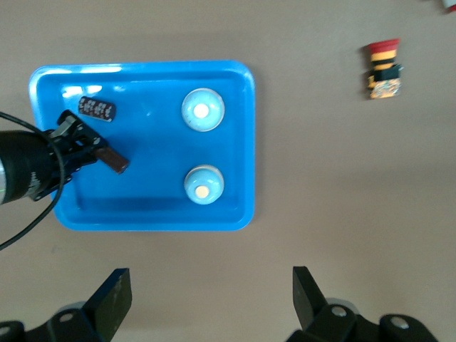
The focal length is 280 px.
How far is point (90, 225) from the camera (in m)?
0.462
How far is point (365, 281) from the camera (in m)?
0.506
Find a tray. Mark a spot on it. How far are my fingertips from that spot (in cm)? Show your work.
Where the fingertips would meet: pixel (211, 272), depth ≈ 16.4 cm
Tray: pixel (144, 199), depth ≈ 47.4 cm
Ahead = object depth - fingertip depth = 47.4 - 16.4 = 31.0 cm
Right of the fingertips ≈ -13.5 cm
Down from the fingertips ≈ -1.3 cm
Total distance = √(ahead² + right² + down²) = √(31.0² + (-13.5)² + (-1.3)²) = 33.8 cm
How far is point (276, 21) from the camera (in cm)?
39.5
